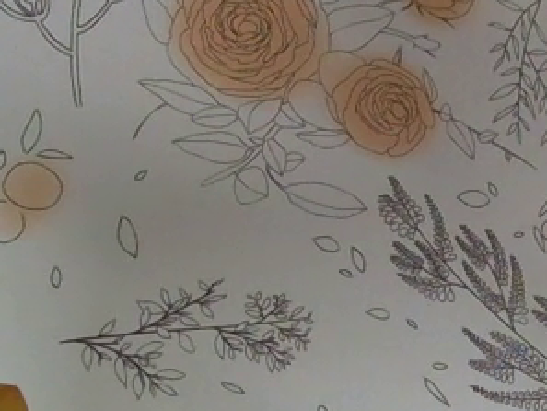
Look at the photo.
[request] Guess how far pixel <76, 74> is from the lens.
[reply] About 181 millimeters.
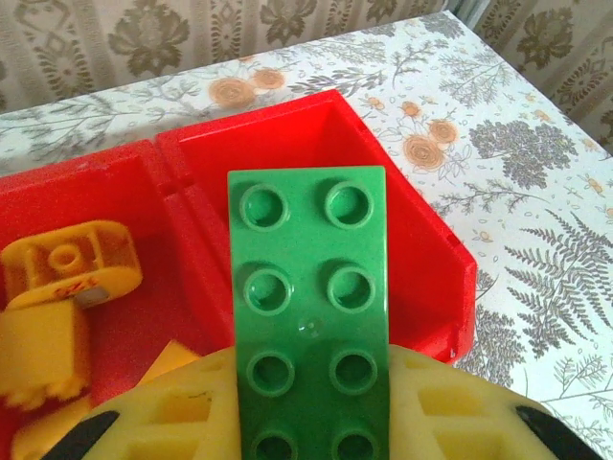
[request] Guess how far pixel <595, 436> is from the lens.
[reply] About 247 millimeters.
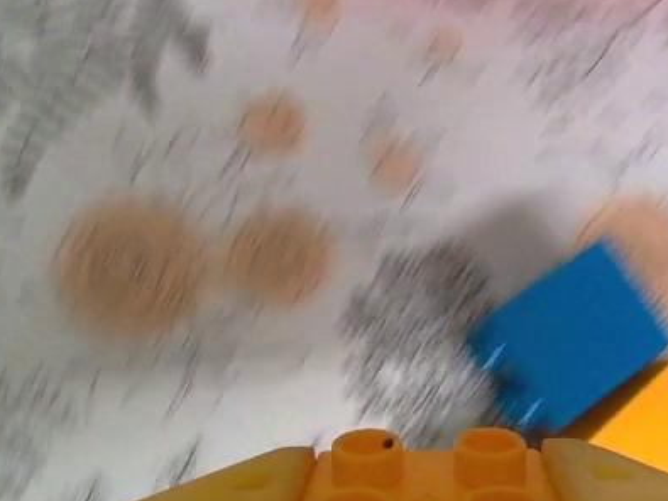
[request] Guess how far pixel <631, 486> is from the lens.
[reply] About 73 millimeters.
